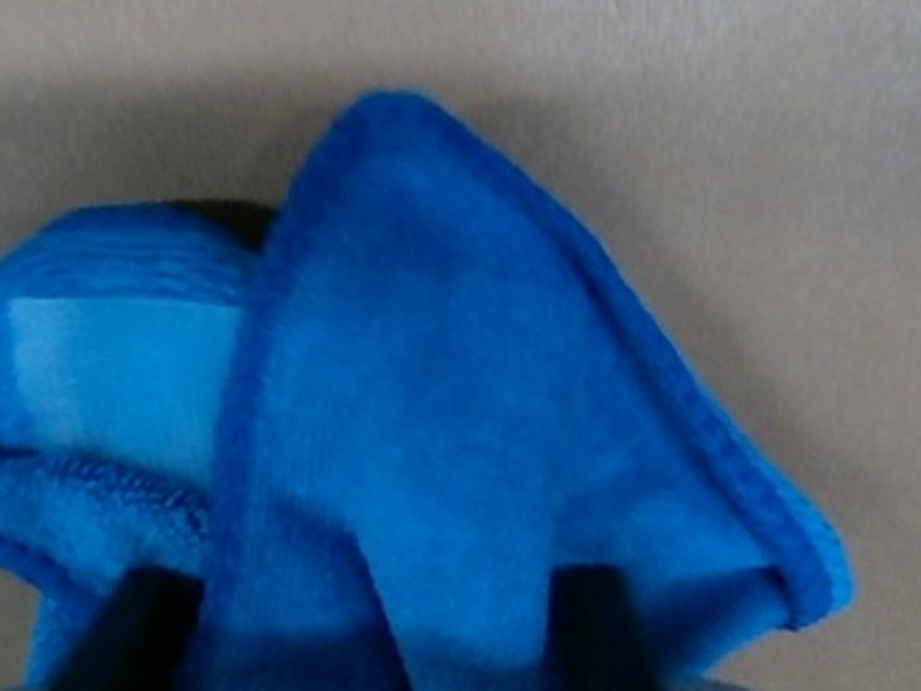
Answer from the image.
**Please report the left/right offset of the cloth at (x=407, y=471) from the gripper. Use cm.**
right: 0.6 centimeters

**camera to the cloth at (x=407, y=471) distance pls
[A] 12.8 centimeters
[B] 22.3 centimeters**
[A]

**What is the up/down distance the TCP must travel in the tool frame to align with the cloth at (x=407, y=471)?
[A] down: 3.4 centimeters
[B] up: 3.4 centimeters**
[B]

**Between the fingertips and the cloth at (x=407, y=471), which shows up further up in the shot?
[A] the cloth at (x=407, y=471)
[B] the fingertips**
[A]

